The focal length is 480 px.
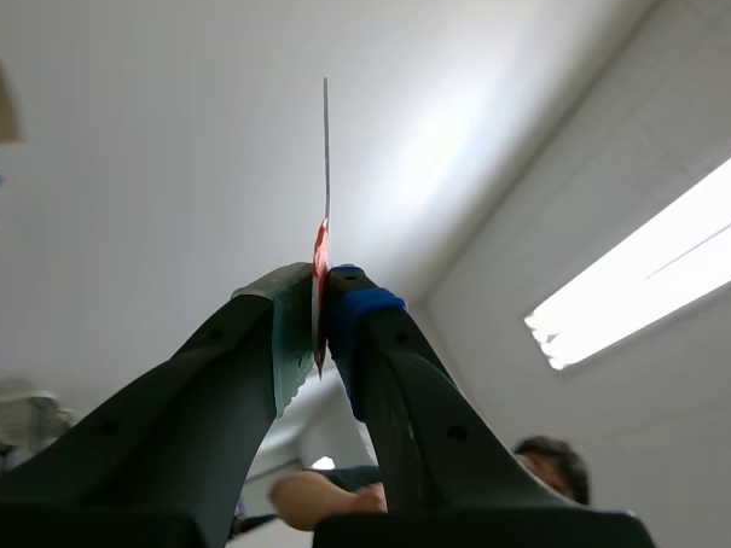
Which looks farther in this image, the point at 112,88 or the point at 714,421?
the point at 714,421

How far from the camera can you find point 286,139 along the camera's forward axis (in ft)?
3.917

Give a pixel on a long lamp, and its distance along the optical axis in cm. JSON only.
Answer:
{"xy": [649, 266], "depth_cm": 146.7}

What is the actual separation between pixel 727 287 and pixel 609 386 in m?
0.586

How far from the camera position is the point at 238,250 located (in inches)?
61.00

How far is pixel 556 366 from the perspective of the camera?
1936 millimetres

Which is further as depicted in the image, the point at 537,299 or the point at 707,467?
the point at 537,299

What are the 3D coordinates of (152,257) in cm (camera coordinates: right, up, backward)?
(-63.3, 4.9, -140.3)

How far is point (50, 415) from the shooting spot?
5.631ft

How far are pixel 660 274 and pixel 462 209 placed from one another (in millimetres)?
748

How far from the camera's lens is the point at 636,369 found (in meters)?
1.600

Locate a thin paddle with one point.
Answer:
(323, 248)

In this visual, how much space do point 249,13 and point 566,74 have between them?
3.223 feet

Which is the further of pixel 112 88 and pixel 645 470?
pixel 645 470

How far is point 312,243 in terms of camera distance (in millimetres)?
1692

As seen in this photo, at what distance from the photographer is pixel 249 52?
0.939 meters

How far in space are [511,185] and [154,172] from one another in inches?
52.79

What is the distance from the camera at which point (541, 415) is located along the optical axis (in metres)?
2.093

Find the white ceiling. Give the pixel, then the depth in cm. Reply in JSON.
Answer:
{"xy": [662, 89], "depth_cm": 130.1}

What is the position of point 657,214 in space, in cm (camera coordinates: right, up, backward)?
(88.0, 18.0, -140.3)
